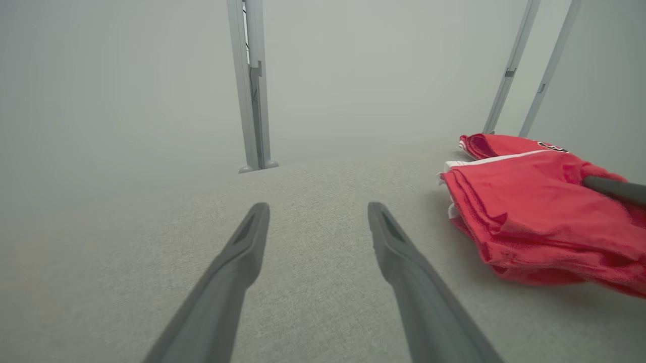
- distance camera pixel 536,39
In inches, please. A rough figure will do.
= 35
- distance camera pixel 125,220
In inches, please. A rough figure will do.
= 10
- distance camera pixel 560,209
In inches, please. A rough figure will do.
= 8
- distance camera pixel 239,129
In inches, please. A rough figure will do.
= 25
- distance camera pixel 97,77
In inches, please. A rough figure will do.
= 18
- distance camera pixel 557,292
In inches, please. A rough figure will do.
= 8
